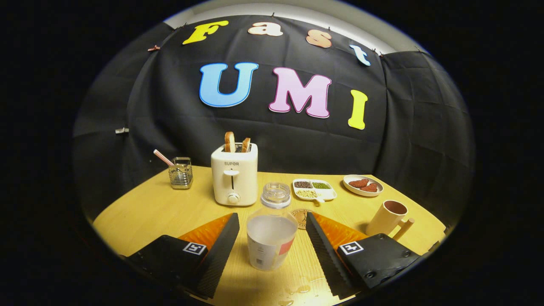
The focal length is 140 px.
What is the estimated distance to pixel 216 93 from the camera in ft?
1.901

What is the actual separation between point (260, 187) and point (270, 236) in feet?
1.226

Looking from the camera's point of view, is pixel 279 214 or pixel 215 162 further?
pixel 215 162

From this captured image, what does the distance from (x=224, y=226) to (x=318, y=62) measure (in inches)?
38.64

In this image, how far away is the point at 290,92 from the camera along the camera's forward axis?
2.153 ft

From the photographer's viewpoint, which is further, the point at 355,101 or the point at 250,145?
the point at 355,101

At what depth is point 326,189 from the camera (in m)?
0.486

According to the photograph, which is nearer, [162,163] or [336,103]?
[162,163]

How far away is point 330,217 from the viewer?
0.334 metres

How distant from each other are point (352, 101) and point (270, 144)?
0.649 metres

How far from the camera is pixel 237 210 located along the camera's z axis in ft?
1.098

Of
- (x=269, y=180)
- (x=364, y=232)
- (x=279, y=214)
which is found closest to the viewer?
(x=279, y=214)

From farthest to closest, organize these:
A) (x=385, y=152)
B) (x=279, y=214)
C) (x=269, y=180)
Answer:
1. (x=385, y=152)
2. (x=269, y=180)
3. (x=279, y=214)

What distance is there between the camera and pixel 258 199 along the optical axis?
40.7 cm

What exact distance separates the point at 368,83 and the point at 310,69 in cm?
53.7

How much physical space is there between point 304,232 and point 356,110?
0.898 m

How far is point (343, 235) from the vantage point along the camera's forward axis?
87mm

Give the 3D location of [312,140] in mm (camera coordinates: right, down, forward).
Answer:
(206, -115, 758)

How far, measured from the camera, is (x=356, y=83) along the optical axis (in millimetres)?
729

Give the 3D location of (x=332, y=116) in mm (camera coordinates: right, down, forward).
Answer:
(338, -290, 747)

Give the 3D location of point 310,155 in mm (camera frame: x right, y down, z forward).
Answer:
(195, -19, 779)

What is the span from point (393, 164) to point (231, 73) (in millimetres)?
1368

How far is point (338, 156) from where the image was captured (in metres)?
0.832
